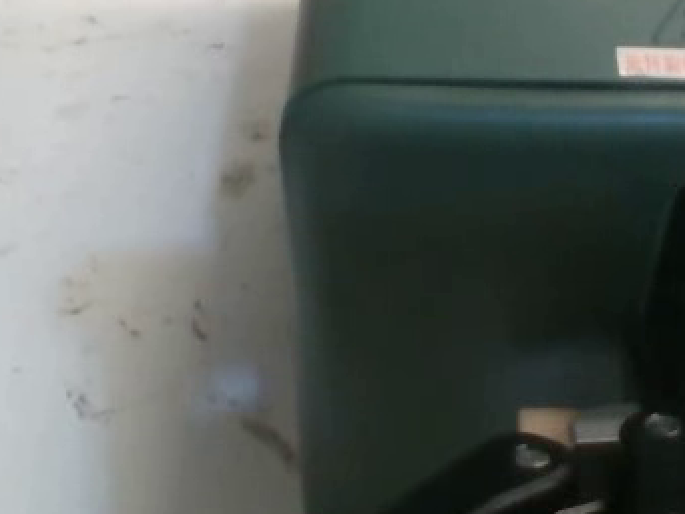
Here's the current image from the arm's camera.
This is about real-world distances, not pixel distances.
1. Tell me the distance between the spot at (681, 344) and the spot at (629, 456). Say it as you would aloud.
four centimetres
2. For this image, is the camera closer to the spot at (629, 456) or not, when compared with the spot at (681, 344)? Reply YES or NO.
YES
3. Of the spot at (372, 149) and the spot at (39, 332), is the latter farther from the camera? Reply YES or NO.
YES
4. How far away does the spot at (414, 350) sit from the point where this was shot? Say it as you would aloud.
twenty-one centimetres
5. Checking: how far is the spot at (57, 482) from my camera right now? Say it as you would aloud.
thirty-one centimetres
